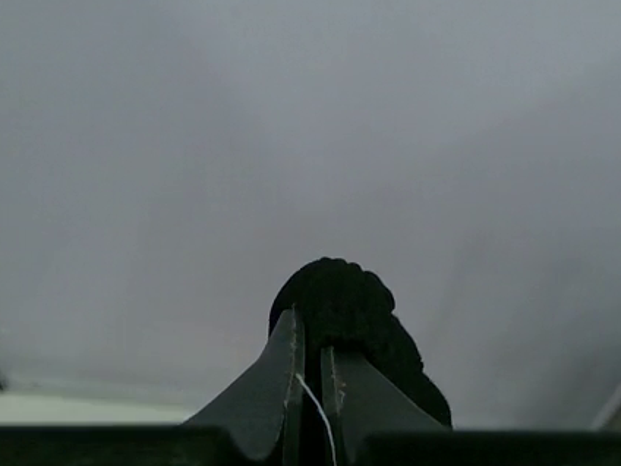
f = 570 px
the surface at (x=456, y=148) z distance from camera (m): 0.580
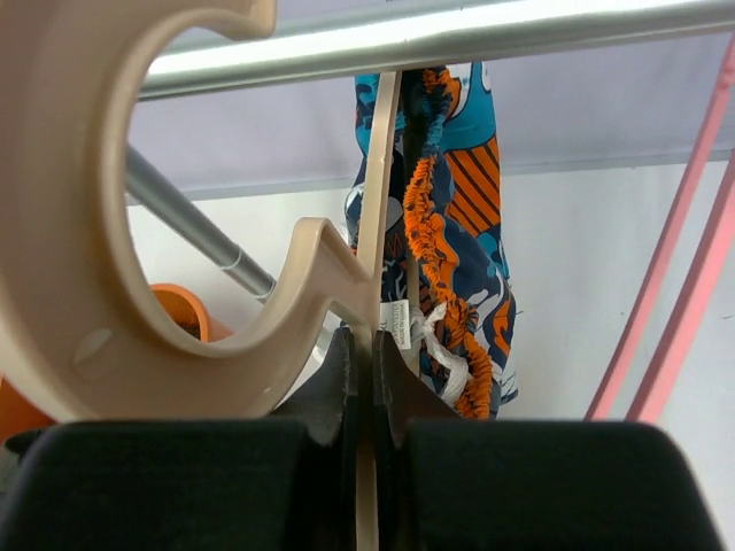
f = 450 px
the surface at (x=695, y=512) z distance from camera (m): 0.030
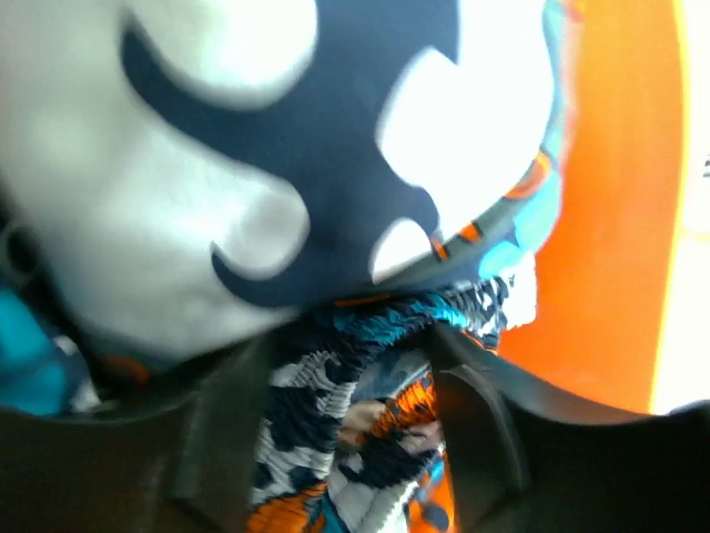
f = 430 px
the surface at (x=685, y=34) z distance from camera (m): 0.116
